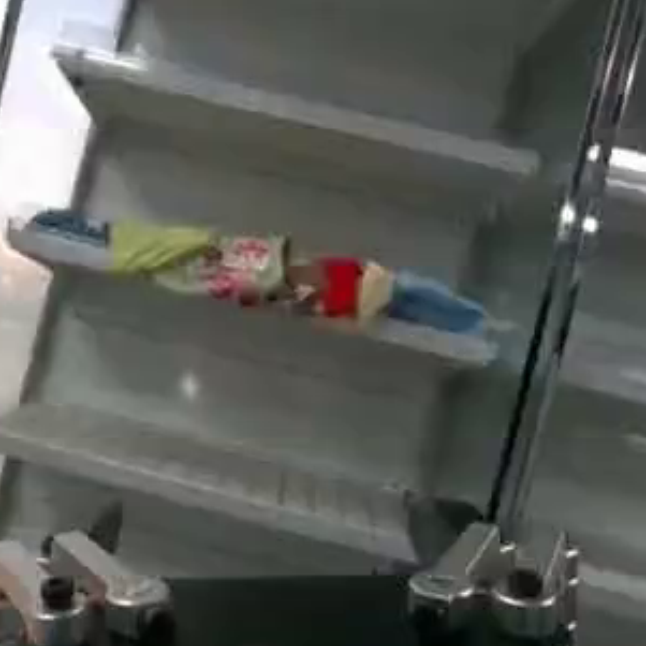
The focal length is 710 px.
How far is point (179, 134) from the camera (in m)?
1.548
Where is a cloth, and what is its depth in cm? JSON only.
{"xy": [149, 245], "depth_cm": 123.3}
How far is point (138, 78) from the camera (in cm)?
127.8
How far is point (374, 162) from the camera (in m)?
1.342
